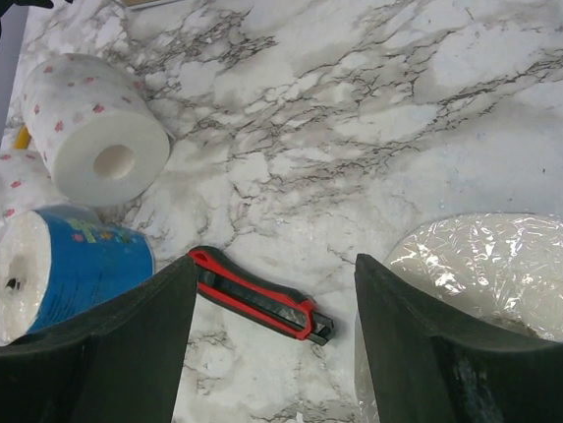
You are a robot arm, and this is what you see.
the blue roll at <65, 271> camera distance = 31.3 centimeters.
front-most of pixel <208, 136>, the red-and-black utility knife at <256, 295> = The red-and-black utility knife at <256, 295>.
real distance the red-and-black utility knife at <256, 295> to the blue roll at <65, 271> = 15.7 centimeters.
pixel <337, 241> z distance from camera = 28.5 centimeters.
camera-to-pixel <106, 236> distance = 36.0 centimeters.
